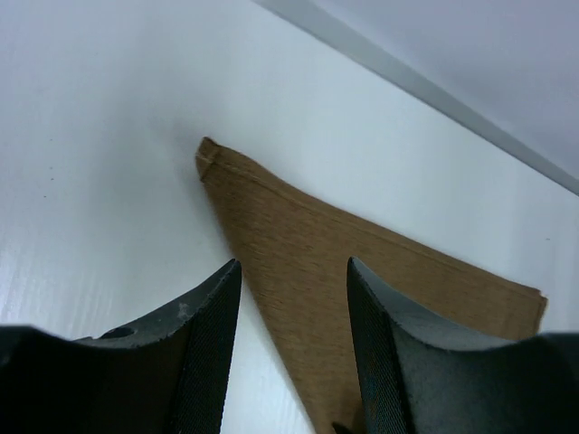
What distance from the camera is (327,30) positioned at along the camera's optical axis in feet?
0.828

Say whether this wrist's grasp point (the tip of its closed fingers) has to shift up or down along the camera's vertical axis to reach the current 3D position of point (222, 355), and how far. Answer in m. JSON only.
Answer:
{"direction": "down", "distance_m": 0.024}

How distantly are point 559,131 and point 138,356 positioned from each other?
45.9 centimetres

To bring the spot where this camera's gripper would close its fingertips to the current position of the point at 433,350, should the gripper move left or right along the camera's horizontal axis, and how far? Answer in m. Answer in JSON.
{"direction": "right", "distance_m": 0.023}

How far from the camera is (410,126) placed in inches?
11.96

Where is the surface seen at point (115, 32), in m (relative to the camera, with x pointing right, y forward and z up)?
(-0.091, 0.177, 0.095)

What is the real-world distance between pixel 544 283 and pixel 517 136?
19.9 cm

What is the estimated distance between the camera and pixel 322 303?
24.9cm

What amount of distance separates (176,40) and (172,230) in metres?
0.105

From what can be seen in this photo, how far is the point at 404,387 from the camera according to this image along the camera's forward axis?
0.224 feet

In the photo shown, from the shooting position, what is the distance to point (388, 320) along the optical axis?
83mm

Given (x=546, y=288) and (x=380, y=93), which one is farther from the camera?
(x=546, y=288)

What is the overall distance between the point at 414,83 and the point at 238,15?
166 millimetres

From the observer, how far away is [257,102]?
0.222 meters

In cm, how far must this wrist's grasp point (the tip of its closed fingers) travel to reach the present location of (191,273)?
7.6

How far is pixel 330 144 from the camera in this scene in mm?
255

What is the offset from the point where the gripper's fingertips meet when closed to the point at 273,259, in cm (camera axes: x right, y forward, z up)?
(-1.2, 7.7, -0.7)

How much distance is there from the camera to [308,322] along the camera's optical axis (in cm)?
24.2

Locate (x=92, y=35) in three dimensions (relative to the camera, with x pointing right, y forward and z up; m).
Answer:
(-0.099, 0.172, 0.090)

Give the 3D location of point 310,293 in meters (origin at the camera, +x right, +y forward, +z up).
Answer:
(0.011, 0.243, -0.051)

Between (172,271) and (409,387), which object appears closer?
(409,387)

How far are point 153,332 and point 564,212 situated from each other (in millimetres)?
580

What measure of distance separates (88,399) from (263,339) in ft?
0.614

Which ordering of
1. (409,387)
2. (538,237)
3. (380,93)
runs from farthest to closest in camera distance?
1. (538,237)
2. (380,93)
3. (409,387)

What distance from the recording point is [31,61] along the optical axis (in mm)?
159

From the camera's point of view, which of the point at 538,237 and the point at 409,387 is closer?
the point at 409,387

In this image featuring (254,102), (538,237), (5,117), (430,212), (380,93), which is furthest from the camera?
(538,237)
